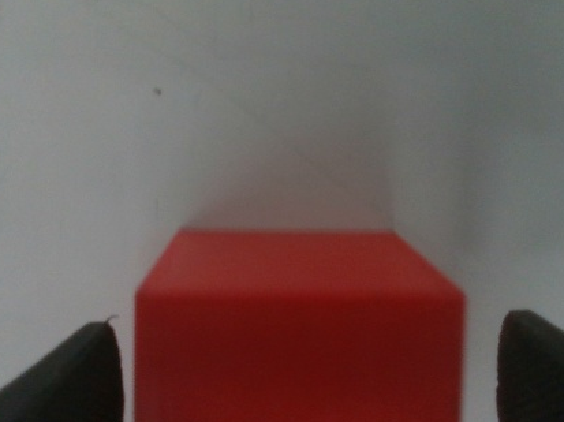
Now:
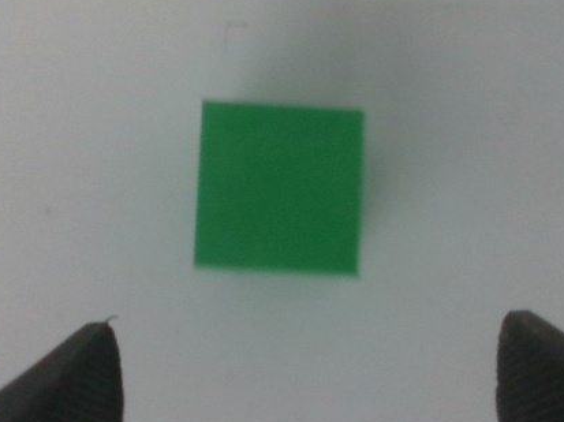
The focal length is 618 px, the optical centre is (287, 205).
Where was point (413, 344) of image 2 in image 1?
out of view
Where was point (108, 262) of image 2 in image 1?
out of view
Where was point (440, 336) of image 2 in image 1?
out of view
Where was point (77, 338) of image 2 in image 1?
on the gripper
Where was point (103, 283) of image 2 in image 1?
out of view
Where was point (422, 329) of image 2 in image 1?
out of view
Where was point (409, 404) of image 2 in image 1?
out of view
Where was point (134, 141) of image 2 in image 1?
out of view
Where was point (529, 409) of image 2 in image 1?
on the gripper
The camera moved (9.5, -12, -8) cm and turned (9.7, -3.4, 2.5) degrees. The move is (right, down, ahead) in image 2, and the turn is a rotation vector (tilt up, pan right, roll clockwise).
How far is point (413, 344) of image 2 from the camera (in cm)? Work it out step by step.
Match in image 1: out of view, so can't triangulate
Estimated depth ≈ 23.4 cm
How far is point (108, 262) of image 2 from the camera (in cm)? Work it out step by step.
Match in image 1: out of view, so can't triangulate
Estimated depth ≈ 23.2 cm
